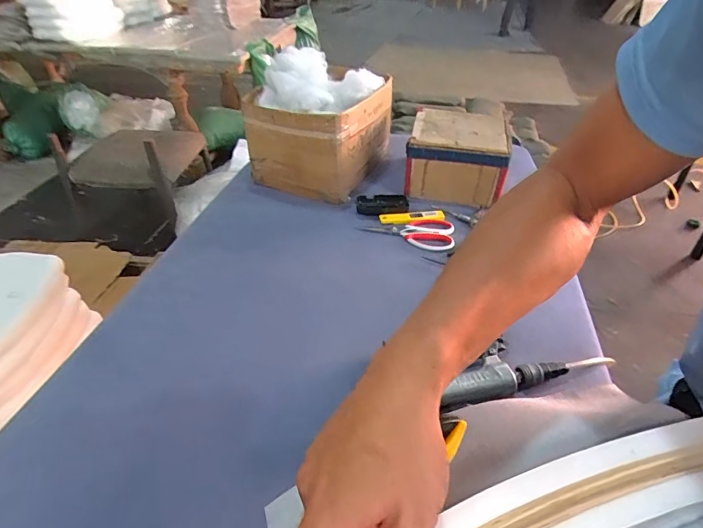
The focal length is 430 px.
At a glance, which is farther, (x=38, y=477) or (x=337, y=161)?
(x=337, y=161)

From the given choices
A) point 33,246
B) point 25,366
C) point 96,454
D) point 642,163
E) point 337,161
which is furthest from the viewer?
point 33,246

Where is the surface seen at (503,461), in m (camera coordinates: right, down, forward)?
(0.119, 0.154, 0.332)

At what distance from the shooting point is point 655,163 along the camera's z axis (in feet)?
0.93

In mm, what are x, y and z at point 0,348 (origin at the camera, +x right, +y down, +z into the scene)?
(-844, 203, 1024)

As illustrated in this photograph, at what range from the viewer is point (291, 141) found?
2.973 ft

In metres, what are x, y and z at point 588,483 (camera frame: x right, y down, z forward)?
(0.154, 0.143, 0.276)

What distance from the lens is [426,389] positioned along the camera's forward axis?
0.23 meters

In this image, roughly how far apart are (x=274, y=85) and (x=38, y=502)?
2.657 ft

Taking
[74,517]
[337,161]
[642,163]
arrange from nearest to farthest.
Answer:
1. [642,163]
2. [74,517]
3. [337,161]

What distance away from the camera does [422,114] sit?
1.00 m

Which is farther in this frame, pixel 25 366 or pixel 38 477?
pixel 25 366

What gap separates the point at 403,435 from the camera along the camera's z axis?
219mm

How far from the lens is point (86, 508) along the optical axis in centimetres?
45.2

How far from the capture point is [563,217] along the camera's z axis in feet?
1.03

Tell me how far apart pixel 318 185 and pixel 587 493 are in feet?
2.55

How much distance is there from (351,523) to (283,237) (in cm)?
67.8

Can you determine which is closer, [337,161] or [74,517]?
[74,517]

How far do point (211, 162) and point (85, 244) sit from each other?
1.01m

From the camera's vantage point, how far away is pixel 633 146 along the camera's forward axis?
286 millimetres

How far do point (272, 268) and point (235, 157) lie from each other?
1609mm

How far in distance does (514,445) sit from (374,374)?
0.17 m

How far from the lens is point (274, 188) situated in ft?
3.33
